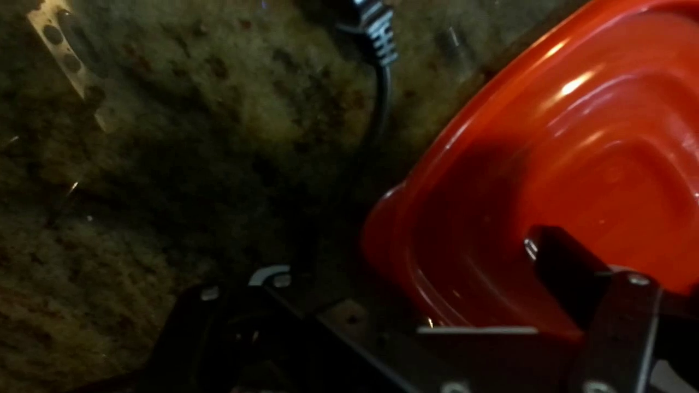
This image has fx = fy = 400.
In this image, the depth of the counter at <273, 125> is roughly 14.4cm.
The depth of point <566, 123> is 14.6cm.
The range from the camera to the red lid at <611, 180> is 15.7cm.
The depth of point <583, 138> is 14.9cm.
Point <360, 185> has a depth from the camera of 15.7cm.
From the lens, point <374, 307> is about 18.2cm away.
